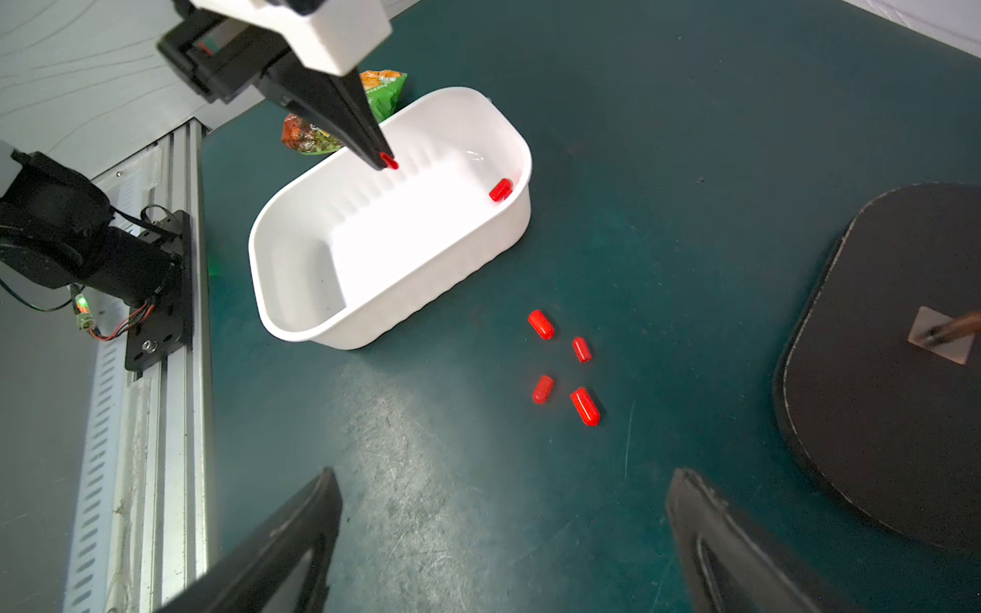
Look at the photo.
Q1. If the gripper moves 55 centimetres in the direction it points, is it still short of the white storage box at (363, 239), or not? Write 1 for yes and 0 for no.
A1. 0

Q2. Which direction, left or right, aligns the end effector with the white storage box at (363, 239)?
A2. Left.

